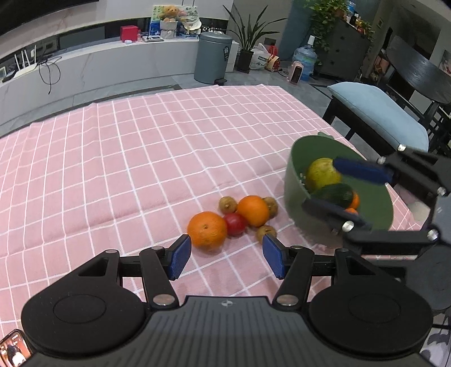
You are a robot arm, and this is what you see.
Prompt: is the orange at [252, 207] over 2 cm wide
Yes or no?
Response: Yes

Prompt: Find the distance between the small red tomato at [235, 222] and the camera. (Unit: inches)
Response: About 10.1 in

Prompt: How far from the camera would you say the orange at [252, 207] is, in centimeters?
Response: About 25.8 cm

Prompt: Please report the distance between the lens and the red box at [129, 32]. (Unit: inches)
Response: About 44.9 in

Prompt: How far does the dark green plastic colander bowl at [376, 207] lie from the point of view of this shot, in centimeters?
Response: About 28.5 cm

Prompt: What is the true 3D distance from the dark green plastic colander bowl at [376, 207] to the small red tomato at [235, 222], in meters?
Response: About 0.242 m

